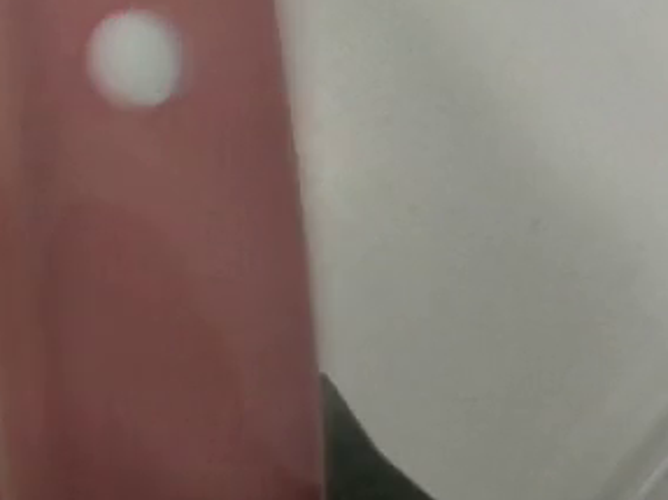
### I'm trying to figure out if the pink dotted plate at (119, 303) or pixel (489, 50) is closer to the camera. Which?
The pink dotted plate at (119, 303).

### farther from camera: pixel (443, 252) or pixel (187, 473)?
Pixel (443, 252).

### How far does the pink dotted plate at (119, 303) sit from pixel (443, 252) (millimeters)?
389 mm.

